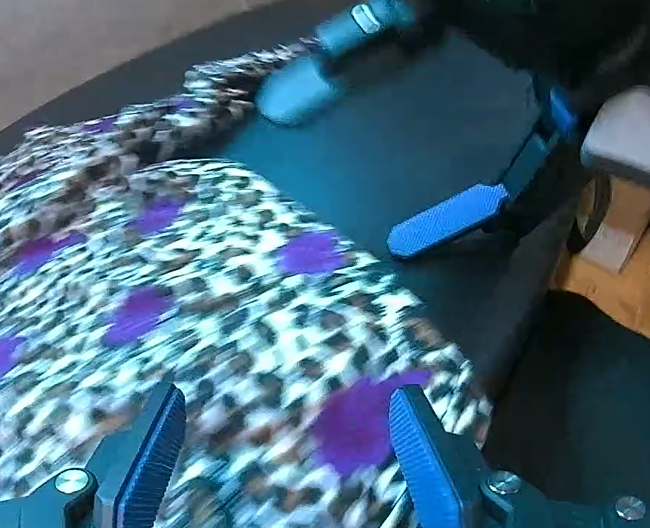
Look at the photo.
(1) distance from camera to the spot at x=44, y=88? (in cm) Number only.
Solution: 58.2
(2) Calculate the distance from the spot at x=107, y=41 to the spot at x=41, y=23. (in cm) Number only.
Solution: 12.6
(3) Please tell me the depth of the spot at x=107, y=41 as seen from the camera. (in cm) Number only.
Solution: 63.2
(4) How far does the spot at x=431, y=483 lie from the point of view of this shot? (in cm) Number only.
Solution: 8.4
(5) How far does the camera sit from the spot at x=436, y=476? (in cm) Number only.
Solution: 8.2
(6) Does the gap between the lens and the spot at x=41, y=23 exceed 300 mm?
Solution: yes
